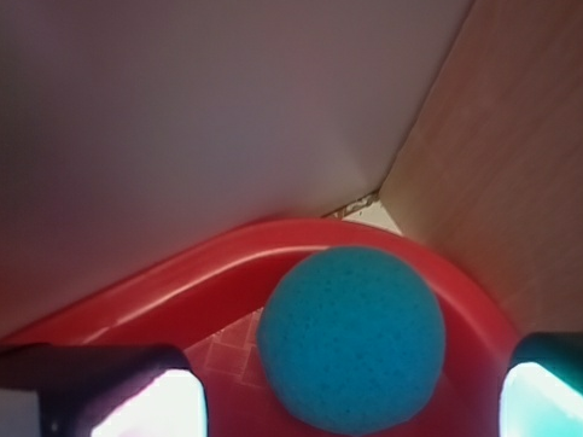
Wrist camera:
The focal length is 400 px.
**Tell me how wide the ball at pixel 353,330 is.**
The width of the ball at pixel 353,330 is 0.041 metres.

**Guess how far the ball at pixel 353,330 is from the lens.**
Relative to the camera, the ball at pixel 353,330 sits at a depth of 0.081 metres.

